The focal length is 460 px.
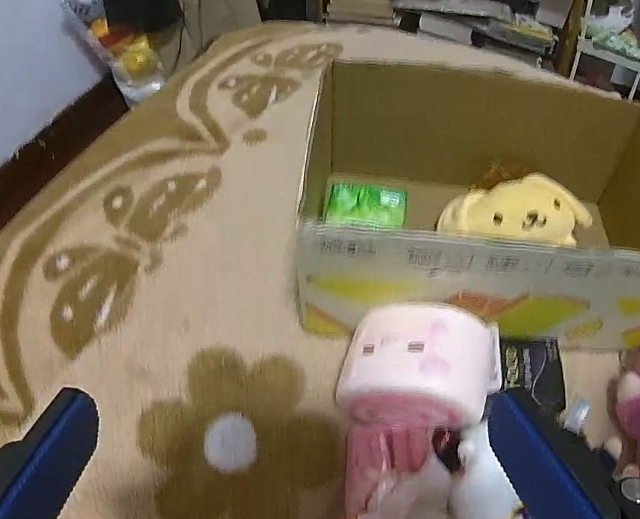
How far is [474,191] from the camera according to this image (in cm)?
31.7

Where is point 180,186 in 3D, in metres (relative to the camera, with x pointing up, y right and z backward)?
(0.064, -0.121, -0.389)

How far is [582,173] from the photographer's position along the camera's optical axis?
0.327m

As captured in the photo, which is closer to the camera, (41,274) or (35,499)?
(35,499)

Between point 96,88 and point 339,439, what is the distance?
1.309 m

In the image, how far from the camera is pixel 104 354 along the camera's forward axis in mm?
274

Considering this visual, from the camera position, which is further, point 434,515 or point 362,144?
point 362,144

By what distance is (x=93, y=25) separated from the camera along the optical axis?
3.123 ft

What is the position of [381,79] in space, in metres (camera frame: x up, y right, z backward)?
(0.118, 0.042, -0.289)

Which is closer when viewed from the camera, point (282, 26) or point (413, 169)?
point (413, 169)

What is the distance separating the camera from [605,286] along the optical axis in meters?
0.213

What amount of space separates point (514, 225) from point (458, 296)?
0.291 feet

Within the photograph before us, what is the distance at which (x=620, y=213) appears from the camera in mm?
310

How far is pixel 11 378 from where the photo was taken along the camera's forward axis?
270 mm

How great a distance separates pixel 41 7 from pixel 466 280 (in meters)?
1.206

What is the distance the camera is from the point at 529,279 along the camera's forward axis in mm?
213

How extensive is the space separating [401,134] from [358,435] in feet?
0.682

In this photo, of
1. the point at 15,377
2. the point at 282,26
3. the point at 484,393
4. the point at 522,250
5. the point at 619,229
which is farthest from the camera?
the point at 282,26

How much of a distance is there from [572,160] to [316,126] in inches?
8.35

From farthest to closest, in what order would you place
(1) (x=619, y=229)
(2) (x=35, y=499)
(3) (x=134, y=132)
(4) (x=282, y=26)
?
(4) (x=282, y=26) → (3) (x=134, y=132) → (1) (x=619, y=229) → (2) (x=35, y=499)

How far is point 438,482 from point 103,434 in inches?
7.44

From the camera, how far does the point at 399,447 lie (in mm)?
218

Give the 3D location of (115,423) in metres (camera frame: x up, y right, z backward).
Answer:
(-0.098, -0.120, -0.244)
